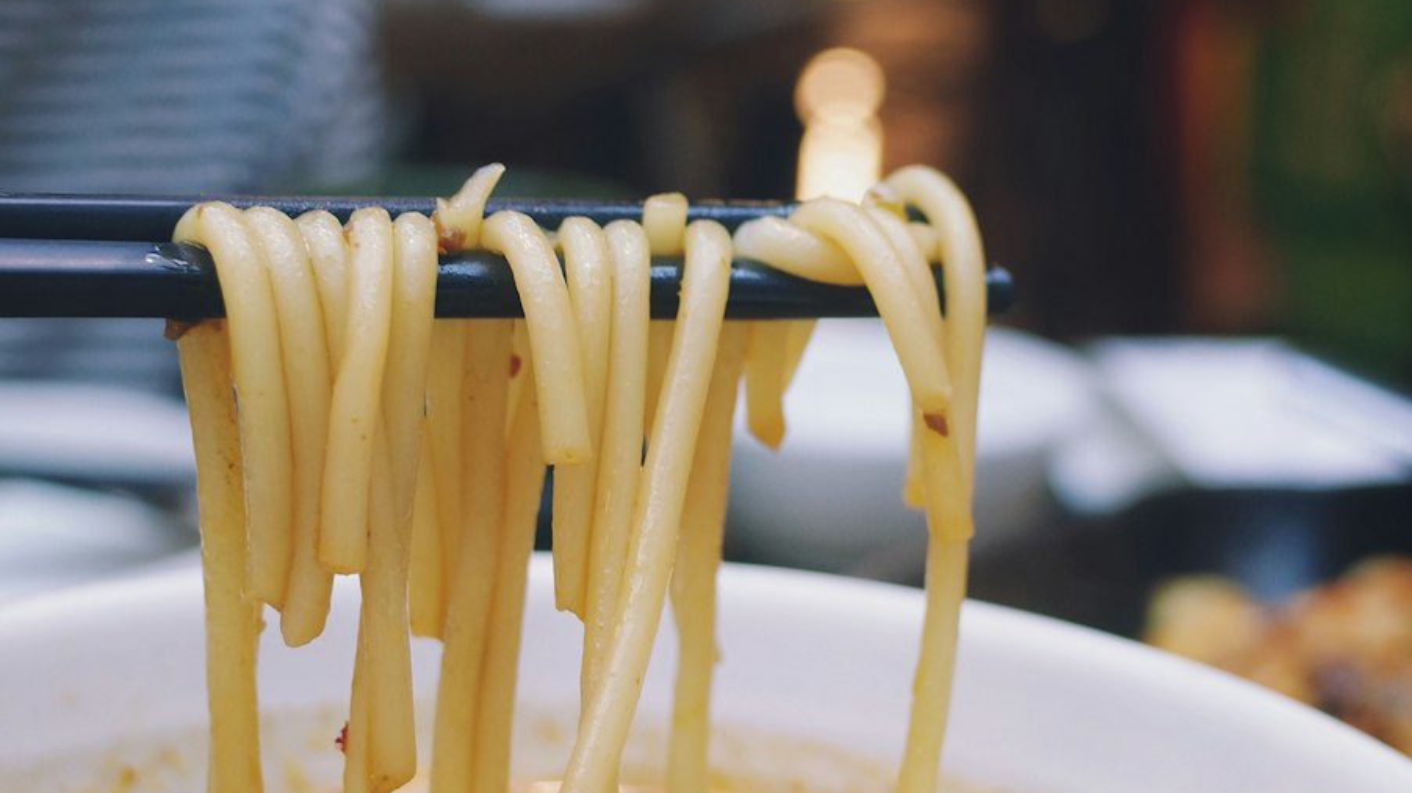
Point 1038,735 closer than 31 cm to the lens? Write 1 for yes and 0 for no.
Answer:
0
The white ceramic bowl at 871,454 closer than 40 cm to the lens? Write 1 for yes and 0 for no.
Answer:
0
Point 1206,551 closer than 100 cm to the lens? Write 1 for yes and 0 for no.
Answer:
1
